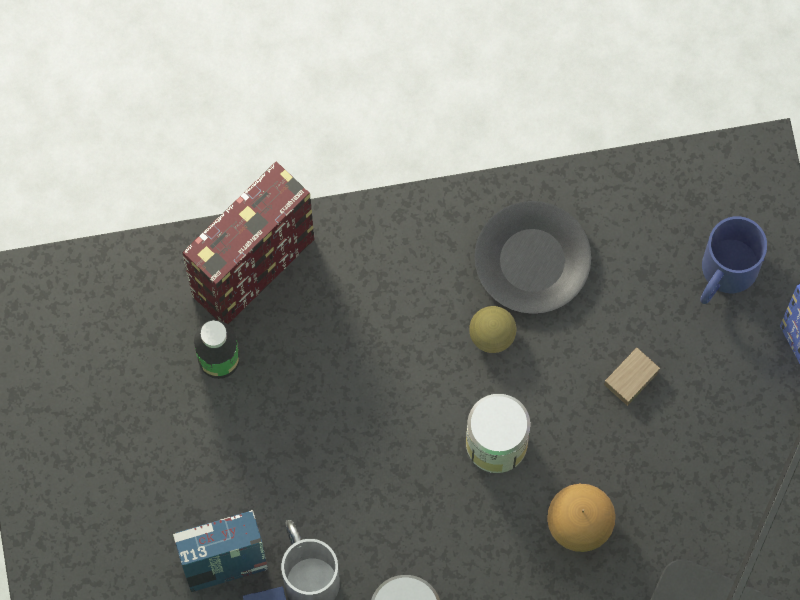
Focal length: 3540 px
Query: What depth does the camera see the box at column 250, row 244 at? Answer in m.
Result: Around 4.10 meters.
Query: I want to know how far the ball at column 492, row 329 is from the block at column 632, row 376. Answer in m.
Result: About 0.18 meters, straight-line.
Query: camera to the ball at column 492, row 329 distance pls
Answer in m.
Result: I'd estimate 4.23 meters.
